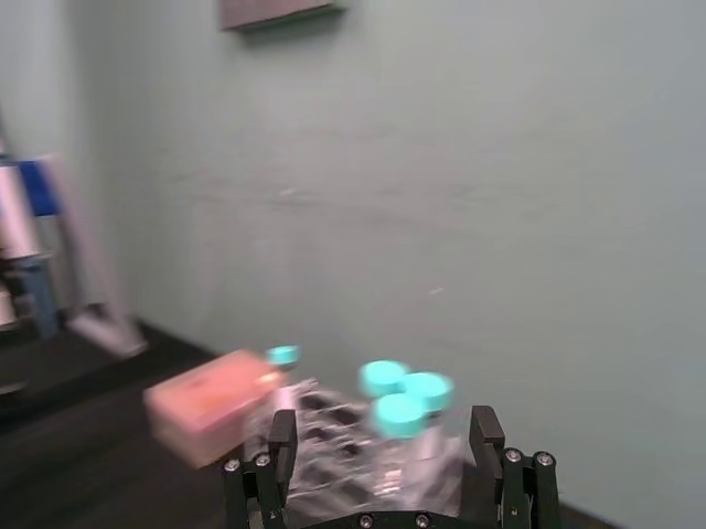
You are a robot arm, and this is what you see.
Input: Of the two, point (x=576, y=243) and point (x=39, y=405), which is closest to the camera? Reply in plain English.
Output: Between point (x=576, y=243) and point (x=39, y=405), the one closer to the camera is point (x=39, y=405).
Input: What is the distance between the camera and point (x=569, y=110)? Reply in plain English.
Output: The camera's distance to point (x=569, y=110) comes out to 21.3 in.
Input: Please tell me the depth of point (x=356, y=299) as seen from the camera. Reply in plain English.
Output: In this image, the depth of point (x=356, y=299) is roughly 31.8 in.
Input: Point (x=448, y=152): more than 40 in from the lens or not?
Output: No.
